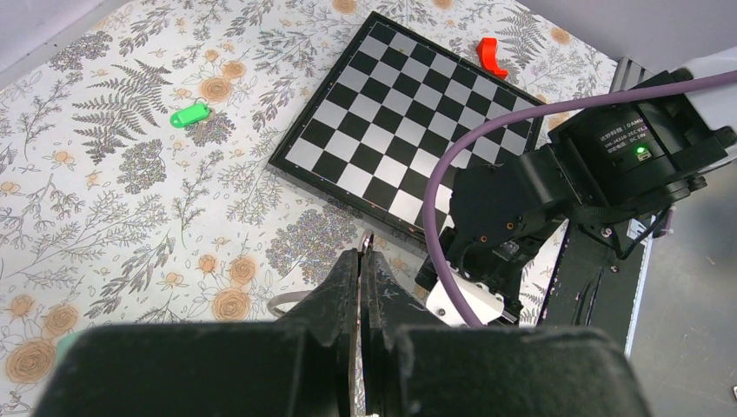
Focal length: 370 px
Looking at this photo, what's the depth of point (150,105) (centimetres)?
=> approx. 46.9 cm
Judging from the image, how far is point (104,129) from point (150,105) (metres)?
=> approx. 0.060 m
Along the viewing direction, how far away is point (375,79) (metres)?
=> approx. 0.536 m
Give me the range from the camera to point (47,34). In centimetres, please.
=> approx. 47.1 cm
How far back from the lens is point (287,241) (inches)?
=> approx. 17.5 in
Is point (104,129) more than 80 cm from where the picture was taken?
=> no
